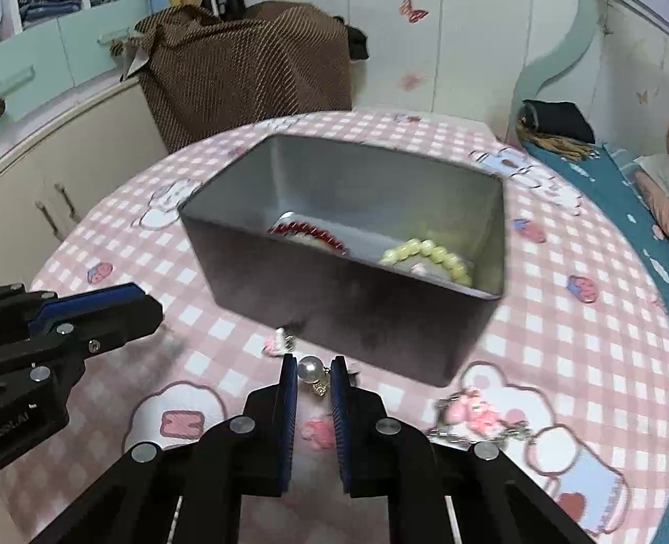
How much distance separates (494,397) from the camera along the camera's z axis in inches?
5.37

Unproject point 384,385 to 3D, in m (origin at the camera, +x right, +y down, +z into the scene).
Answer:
(0.024, 0.054, 0.146)

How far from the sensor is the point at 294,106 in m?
0.711

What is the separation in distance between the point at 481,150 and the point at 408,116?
0.375ft

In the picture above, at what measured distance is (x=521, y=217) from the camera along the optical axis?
0.779ft

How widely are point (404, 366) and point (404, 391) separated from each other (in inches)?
0.54

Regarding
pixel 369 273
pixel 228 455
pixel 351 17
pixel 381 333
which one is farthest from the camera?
pixel 351 17

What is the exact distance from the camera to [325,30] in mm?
761

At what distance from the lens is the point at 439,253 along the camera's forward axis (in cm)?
19.4

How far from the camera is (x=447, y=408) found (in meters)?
0.130

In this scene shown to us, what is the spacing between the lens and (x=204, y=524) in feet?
0.138

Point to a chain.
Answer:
(470,409)

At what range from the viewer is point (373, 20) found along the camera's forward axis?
1059mm

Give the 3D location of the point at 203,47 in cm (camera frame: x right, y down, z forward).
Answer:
(-32.6, -59.4, 63.3)

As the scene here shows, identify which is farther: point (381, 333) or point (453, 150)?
point (453, 150)

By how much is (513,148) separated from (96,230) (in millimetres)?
475

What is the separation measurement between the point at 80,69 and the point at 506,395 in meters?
1.085

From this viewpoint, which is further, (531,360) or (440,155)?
(440,155)
